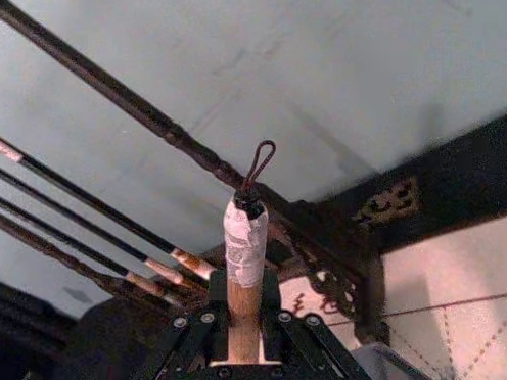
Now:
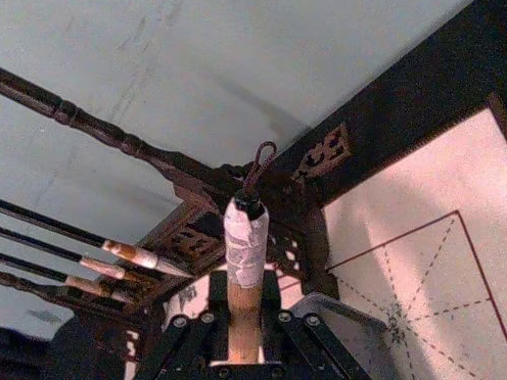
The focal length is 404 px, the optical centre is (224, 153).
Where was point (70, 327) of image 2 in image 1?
[98, 310]
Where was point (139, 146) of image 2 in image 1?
[231, 173]
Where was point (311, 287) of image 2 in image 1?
[364, 332]
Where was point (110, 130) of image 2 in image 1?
[209, 155]
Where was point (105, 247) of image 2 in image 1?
[173, 254]
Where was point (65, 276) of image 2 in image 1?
[127, 271]
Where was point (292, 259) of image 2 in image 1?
[350, 301]
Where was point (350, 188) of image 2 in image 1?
[414, 242]
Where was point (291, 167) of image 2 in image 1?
[354, 208]
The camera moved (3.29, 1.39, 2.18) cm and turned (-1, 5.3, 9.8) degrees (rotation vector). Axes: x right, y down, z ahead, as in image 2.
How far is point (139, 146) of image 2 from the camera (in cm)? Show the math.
Same point in image 1: (231, 173)
Lens distortion: small
With the camera's turn undone = (231, 173) rotated by (1, -5.3, -9.8) degrees = (196, 168)
Disparity in x = 196 - 139 = 57 px
Pixels from centre = 196 - 224 = -28 px
Depth = (focal length * move right - pixels from centre * move ahead) / disparity = (404 * 3.29 - (-28) * 2.18) / 57 = (1329.16 - (-61.04)) / 57 = 1390.2 / 57 = 24.4 cm
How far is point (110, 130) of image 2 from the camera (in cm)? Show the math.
Same point in image 1: (209, 155)
Lens distortion: small
With the camera's turn undone = (209, 155) rotated by (1, -5.3, -9.8) degrees = (171, 154)
Disparity in x = 171 - 110 = 61 px
Pixels from centre = 171 - 224 = -53 px
Depth = (focal length * move right - pixels from centre * move ahead) / disparity = (404 * 3.29 - (-53) * 2.18) / 61 = (1329.16 - (-115.54)) / 61 = 1444.7 / 61 = 23.7 cm
